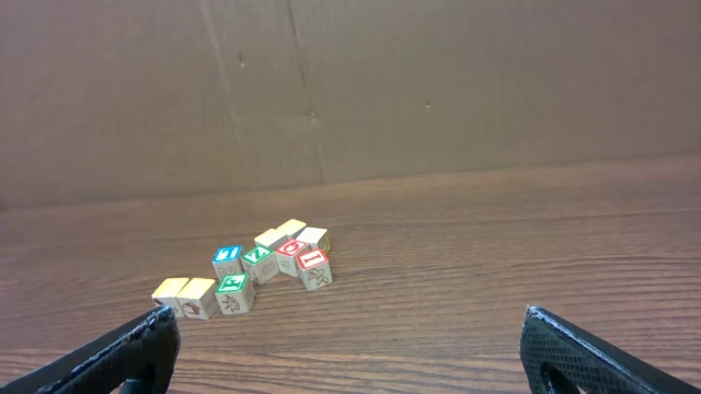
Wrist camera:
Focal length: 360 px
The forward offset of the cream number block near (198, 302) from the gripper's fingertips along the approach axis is 21.3 centimetres.
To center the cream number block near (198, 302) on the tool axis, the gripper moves 15.4 centimetres to the left and 18.0 centimetres down.
